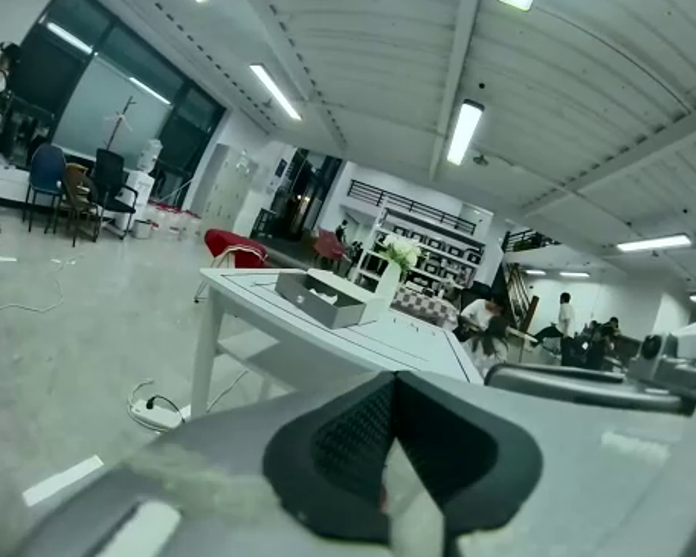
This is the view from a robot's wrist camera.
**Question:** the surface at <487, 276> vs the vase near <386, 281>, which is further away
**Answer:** the surface at <487, 276>

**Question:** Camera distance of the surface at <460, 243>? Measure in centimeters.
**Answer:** ~334.2 centimeters

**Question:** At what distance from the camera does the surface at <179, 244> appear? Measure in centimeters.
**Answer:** ~315.6 centimeters

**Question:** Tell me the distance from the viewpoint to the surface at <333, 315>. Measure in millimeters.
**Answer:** ~530 millimeters

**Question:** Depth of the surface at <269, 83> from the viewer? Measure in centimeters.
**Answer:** ~221.3 centimeters

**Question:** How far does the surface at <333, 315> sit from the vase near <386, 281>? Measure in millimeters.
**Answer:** ~375 millimeters

